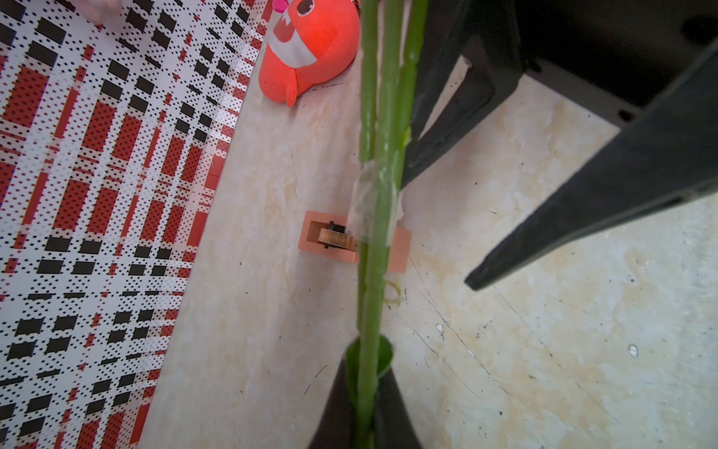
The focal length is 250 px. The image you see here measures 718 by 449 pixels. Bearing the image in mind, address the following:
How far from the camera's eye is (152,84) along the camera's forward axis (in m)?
0.421

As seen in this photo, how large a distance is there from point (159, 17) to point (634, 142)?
609 mm

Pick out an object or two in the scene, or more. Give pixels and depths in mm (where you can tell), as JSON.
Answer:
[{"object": "stems", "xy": [383, 97]}, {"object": "clear strip", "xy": [369, 198]}, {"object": "tabletop", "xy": [544, 350], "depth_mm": 211}, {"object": "tape", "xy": [334, 238], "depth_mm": 263}]

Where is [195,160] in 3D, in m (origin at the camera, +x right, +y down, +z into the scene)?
(-0.334, -0.114, 0.500)

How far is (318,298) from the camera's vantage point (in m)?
0.329

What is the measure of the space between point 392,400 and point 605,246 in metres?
0.234

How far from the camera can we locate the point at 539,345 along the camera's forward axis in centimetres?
21.3

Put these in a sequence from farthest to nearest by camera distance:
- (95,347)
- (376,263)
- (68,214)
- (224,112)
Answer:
(224,112)
(95,347)
(68,214)
(376,263)

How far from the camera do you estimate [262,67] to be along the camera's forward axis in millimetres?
372

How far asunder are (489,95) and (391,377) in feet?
0.364

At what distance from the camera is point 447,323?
9.83 inches

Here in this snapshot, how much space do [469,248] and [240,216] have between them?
1.232 feet

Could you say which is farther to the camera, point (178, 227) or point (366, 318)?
point (178, 227)

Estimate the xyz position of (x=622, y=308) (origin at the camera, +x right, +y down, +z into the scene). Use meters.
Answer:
(0.199, 0.062, 0.193)

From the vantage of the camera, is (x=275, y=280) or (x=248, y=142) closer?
(x=275, y=280)

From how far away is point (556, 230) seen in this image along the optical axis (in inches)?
2.71

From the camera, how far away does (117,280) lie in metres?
0.427

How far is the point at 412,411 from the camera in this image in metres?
0.250
